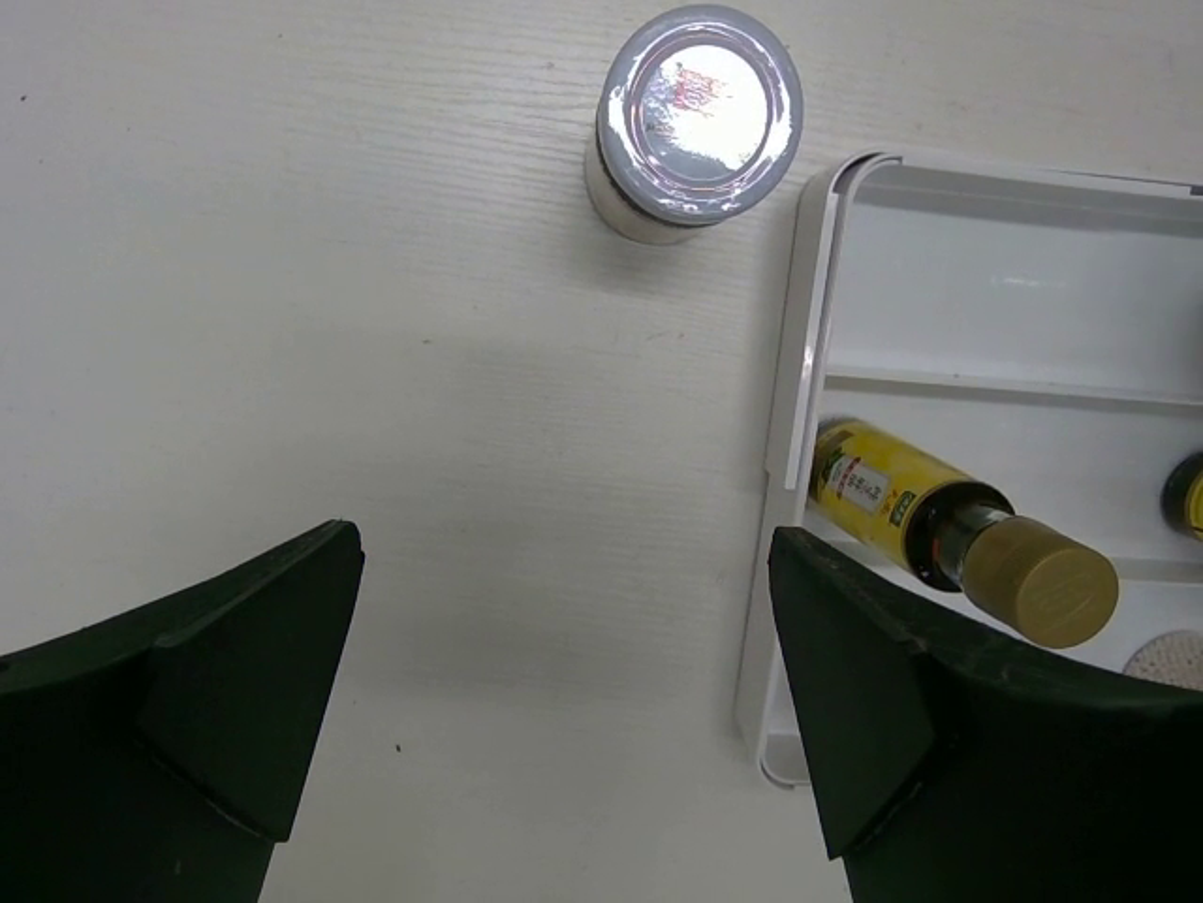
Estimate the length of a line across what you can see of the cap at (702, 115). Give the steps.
True span ≈ 6.1 cm
Edges: (598, 115), (801, 115)
Apparent span = 801 − 598 = 203 px
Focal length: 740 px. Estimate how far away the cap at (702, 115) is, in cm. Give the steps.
Depth = focal length × true span ÷ apparent span = 740 × 6.1 ÷ 203 = 22.2 cm
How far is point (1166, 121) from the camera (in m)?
0.316
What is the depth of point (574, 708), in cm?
35.8
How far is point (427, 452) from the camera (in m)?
0.329
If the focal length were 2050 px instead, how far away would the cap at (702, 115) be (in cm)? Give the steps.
Depth = focal length × true span ÷ apparent span = 2050 × 6.1 ÷ 203 = 61.6 cm
